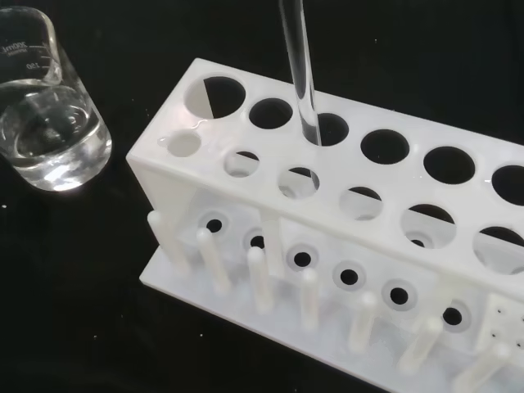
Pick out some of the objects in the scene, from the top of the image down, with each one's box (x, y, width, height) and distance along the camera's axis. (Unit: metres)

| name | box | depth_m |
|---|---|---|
| glass beaker | [0, 7, 111, 184] | 0.302 |
| white plastic test tube rack | [128, 59, 396, 334] | 0.286 |

